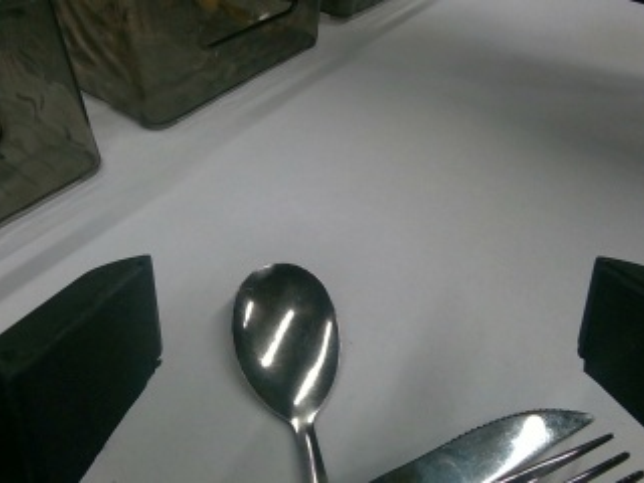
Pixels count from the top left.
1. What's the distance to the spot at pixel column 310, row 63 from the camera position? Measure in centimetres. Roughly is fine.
29 cm.
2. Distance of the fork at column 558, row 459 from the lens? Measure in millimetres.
131 mm.
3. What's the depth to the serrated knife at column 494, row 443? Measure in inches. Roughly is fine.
5 in.
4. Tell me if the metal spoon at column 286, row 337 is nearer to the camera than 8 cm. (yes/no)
No.
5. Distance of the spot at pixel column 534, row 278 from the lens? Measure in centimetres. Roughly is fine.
18 cm.
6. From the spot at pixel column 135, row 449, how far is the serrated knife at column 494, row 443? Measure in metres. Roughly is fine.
0.11 m.
